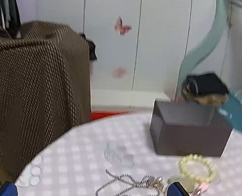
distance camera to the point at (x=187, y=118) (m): 0.4
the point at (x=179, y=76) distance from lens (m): 1.5
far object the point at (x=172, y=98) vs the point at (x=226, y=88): point at (x=172, y=98)
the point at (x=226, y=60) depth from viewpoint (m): 1.5
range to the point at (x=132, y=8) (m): 1.3
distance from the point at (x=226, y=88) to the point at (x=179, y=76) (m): 0.4
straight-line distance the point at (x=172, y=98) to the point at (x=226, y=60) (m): 0.6
